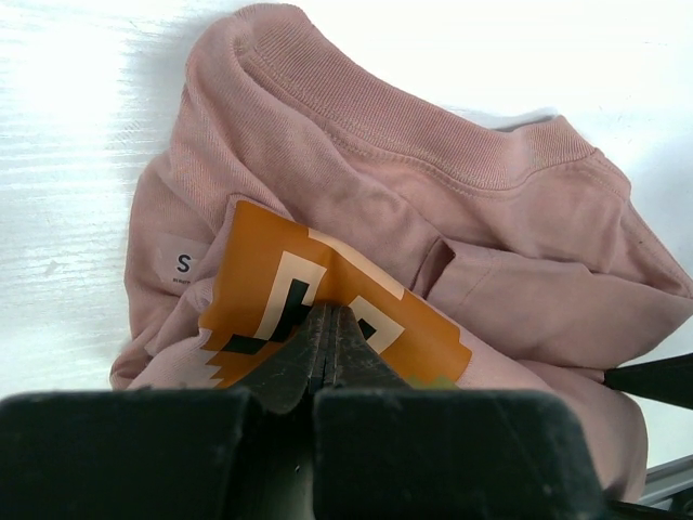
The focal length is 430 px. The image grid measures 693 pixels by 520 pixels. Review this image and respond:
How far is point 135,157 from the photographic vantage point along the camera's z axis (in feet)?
0.466

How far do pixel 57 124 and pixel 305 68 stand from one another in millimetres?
80

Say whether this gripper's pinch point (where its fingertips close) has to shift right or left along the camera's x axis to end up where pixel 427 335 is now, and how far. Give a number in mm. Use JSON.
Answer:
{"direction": "right", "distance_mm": 34}

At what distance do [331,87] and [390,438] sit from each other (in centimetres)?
13.6

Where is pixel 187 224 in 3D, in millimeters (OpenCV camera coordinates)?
(-57, -15, 149)

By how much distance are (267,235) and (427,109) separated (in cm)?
7.9

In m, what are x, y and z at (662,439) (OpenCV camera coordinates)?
(0.255, 0.141, 0.342)

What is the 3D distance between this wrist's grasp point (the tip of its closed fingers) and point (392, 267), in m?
0.042

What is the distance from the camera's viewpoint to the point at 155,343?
0.153 m

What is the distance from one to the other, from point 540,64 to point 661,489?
0.401 meters

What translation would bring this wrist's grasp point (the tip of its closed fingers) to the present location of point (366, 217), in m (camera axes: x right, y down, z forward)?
(0.012, -0.035, 0.016)

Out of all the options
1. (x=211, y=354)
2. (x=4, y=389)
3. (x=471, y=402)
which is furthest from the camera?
(x=4, y=389)

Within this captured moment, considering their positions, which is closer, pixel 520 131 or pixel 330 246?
pixel 330 246

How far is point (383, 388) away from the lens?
0.077 metres

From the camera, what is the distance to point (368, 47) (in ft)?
0.498

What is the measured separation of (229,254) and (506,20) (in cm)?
13.9

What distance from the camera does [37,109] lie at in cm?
12.8

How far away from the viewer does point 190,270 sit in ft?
0.505

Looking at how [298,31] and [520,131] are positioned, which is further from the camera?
[520,131]

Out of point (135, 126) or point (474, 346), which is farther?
point (474, 346)

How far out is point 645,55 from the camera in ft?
0.628

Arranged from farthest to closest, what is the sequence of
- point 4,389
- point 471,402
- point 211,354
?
point 4,389, point 211,354, point 471,402

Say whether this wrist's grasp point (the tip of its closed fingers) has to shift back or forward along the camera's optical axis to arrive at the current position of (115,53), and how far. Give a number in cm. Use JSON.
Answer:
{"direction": "back", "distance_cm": 2.1}

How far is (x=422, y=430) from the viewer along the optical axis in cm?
3.2

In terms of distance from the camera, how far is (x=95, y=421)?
0.033 metres

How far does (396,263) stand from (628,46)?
142 mm

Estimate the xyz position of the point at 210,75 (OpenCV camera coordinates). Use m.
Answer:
(-0.044, -0.060, 0.132)
